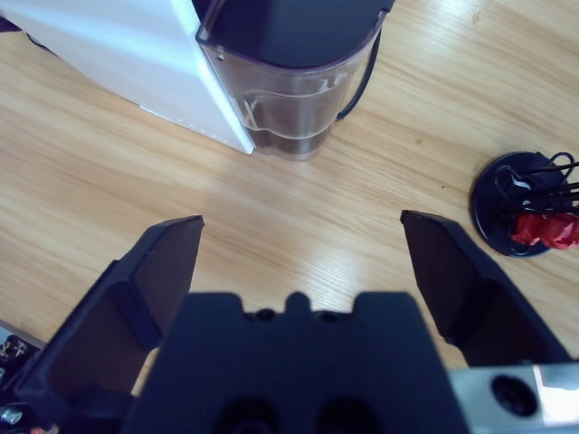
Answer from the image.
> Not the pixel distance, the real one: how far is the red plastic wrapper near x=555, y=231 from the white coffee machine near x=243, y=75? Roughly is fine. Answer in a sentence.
The direct distance between the red plastic wrapper near x=555, y=231 and the white coffee machine near x=243, y=75 works out to 27 cm.
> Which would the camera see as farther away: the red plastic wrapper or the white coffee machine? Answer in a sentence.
Between the white coffee machine and the red plastic wrapper, the one that lies farther from the camera is the red plastic wrapper.
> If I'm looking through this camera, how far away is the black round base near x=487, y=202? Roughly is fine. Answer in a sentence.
The distance between the lens and the black round base near x=487, y=202 is 28 cm.
